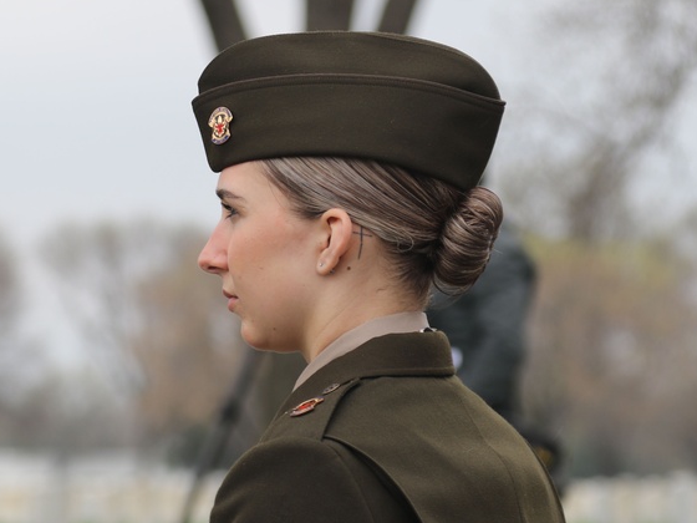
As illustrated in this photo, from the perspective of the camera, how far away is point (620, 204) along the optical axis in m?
19.5

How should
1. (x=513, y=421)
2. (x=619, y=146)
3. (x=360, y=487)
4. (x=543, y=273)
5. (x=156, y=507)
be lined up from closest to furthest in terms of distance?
1. (x=360, y=487)
2. (x=513, y=421)
3. (x=619, y=146)
4. (x=156, y=507)
5. (x=543, y=273)

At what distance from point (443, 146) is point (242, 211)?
0.26m

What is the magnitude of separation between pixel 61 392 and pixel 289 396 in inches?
2831

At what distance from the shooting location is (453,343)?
261 inches

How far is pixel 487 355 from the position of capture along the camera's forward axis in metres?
6.66

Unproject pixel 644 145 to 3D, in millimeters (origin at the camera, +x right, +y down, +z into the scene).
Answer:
(2995, -1179, 17537)

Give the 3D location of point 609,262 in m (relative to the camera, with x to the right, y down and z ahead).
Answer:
(7.78, 0.02, 51.61)

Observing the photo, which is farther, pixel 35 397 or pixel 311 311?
pixel 35 397

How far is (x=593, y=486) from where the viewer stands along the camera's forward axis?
110ft

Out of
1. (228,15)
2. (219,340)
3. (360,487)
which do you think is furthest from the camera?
(219,340)

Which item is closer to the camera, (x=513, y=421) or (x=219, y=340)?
(x=513, y=421)

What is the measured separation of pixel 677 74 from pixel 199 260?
570 inches

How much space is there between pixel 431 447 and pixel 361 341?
0.20 metres

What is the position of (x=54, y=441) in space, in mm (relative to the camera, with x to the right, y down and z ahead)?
(-12508, 7642, 72961)

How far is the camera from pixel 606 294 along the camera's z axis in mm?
52943

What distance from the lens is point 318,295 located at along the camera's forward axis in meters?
2.10

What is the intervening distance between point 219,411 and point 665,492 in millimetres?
23516

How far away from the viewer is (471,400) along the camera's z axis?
7.13 feet

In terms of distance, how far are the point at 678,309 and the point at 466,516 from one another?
182ft

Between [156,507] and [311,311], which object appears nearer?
[311,311]

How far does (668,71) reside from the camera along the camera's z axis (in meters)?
16.1

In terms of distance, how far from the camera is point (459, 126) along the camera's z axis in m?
2.13
